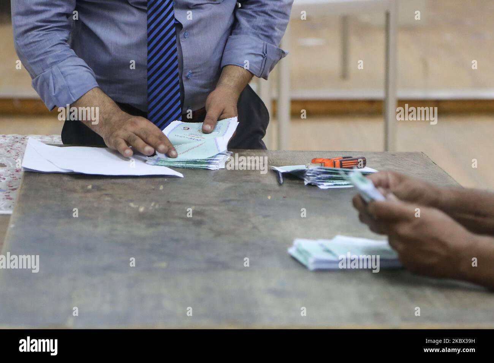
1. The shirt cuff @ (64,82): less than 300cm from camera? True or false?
true
